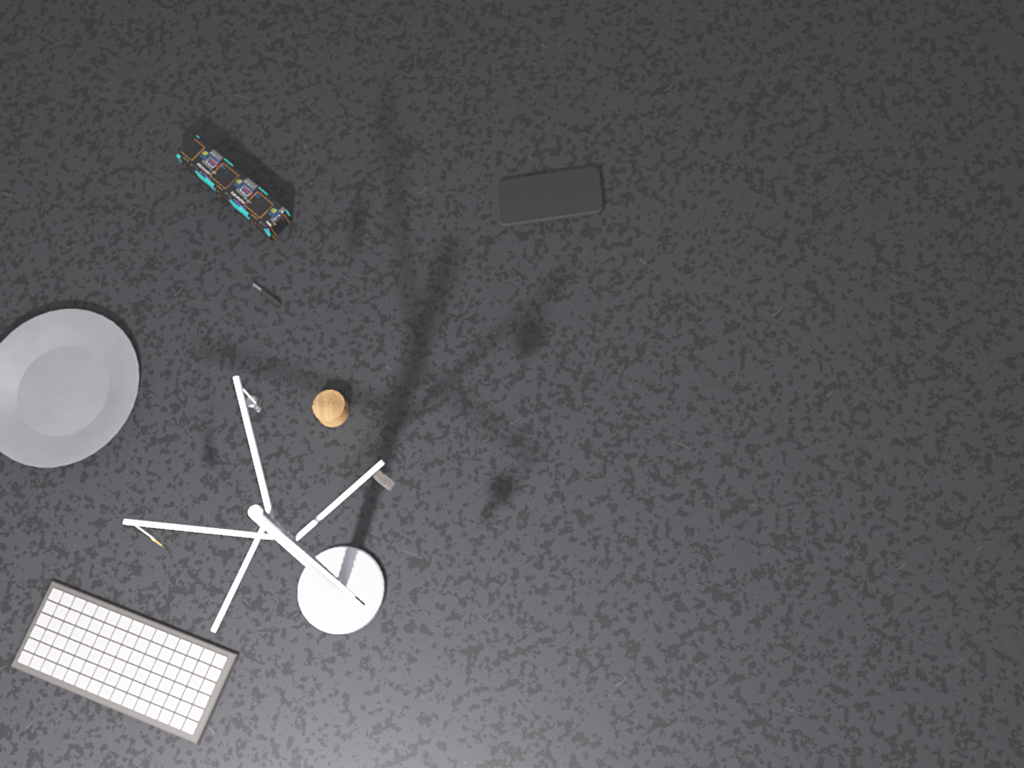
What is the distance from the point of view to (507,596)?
2.28m

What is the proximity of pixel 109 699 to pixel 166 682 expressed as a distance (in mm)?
84

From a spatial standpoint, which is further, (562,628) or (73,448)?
(73,448)

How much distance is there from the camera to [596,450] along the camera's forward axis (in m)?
2.33

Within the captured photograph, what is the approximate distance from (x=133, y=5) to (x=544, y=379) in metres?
0.96

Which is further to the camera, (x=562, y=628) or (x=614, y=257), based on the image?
(x=614, y=257)

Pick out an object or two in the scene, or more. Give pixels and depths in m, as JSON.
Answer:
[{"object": "plate", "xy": [64, 387], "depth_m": 2.490}, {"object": "box", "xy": [235, 188], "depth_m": 2.523}]

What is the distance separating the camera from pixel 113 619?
233.7cm

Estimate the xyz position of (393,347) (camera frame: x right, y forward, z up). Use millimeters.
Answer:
(-172, 2432, 53)

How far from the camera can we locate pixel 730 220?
2417 millimetres

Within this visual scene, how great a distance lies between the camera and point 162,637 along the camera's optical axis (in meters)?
2.32

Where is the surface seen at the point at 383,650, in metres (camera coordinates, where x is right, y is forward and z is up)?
(-0.174, 2.278, -0.362)

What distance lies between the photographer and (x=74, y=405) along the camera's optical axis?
8.128 feet

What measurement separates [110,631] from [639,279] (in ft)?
2.93

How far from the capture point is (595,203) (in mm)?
2451

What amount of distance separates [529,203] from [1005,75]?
71.2 cm

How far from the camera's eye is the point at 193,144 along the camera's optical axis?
256.2 centimetres
